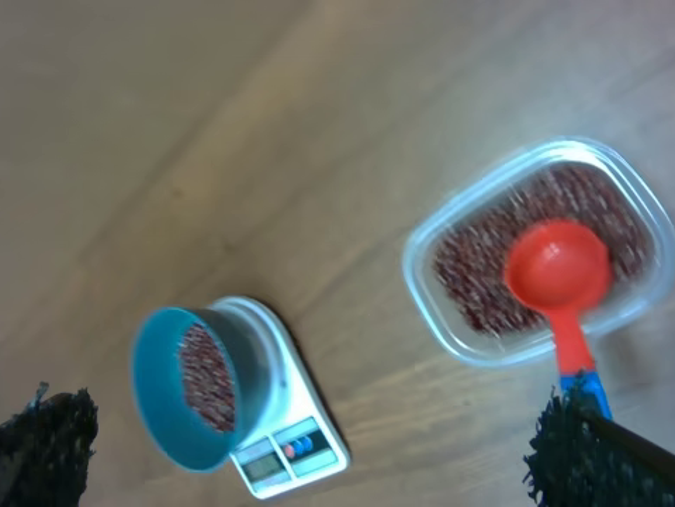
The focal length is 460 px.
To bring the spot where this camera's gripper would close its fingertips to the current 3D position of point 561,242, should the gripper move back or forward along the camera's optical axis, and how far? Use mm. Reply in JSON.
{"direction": "forward", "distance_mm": 223}

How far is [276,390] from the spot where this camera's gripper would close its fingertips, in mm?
403

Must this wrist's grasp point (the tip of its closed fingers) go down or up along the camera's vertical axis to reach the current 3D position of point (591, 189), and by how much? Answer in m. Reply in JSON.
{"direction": "up", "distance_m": 0.078}

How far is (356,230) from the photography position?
453 mm

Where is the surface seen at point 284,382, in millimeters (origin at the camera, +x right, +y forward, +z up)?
(-56, 483, -137)

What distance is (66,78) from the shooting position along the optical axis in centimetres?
41.3

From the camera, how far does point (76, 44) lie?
1.264 ft

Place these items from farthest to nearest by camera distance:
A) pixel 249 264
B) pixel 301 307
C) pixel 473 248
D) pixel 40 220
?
pixel 40 220 → pixel 249 264 → pixel 301 307 → pixel 473 248

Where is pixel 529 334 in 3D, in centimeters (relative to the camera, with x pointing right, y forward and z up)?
(14.1, 33.9, -5.9)

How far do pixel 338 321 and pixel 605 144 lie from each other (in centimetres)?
28.0

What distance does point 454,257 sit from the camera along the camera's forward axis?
36.1cm

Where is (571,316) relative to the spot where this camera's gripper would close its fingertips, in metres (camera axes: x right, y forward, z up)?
(0.150, 0.195, -0.005)

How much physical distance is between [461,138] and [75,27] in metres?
0.339

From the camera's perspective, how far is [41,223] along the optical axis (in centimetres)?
60.7

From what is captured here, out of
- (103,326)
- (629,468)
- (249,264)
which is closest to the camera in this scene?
(629,468)

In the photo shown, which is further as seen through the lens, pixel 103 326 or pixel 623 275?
pixel 103 326

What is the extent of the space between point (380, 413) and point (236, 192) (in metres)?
0.294

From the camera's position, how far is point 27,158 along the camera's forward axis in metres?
0.483

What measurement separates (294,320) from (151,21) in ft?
1.058

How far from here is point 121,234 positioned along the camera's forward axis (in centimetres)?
67.3

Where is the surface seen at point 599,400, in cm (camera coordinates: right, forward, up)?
(14.8, 26.2, -8.3)

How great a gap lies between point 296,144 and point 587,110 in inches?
10.70

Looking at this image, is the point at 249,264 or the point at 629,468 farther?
the point at 249,264

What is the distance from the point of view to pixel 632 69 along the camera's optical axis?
325 millimetres

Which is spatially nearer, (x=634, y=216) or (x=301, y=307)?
(x=634, y=216)

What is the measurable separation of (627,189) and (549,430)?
0.230 metres

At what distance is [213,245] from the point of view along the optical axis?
1.858ft
